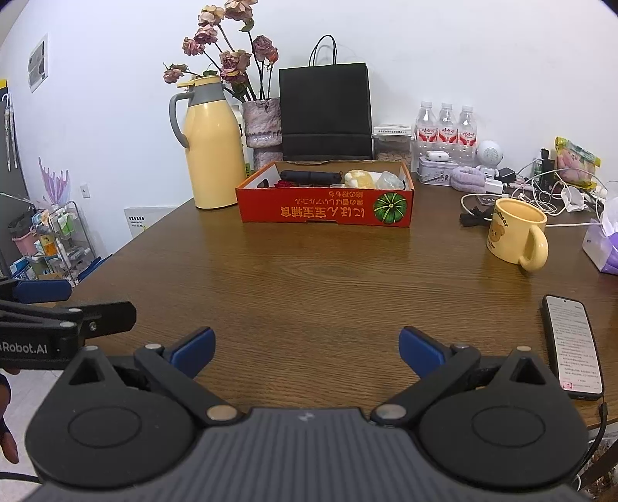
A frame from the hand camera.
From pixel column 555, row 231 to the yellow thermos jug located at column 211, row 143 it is 0.759m.
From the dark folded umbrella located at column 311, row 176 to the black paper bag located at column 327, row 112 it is 0.214m.
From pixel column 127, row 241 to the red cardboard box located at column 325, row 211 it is 1.342m.
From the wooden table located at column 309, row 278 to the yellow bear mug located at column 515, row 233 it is 0.306m.
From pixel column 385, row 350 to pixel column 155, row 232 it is 0.519m.
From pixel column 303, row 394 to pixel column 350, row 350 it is 0.066m.
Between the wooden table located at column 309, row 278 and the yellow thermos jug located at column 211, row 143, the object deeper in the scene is the yellow thermos jug.
